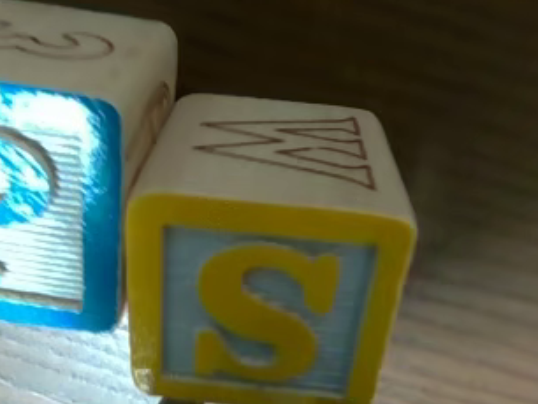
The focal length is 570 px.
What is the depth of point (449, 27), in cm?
7.6
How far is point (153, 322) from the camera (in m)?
0.06
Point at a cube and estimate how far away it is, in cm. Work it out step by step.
Pixel: (273, 225)
Edge pixels: (126, 238), (406, 269)
Size in the image = √((406 - 126)² + (269 - 238)²) = 282 px
Real size ≈ 2.9 cm
Distance = focal length × real size / size in the image = 570 × 2.9 / 282 = 5.9 cm
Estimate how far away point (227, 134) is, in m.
0.07
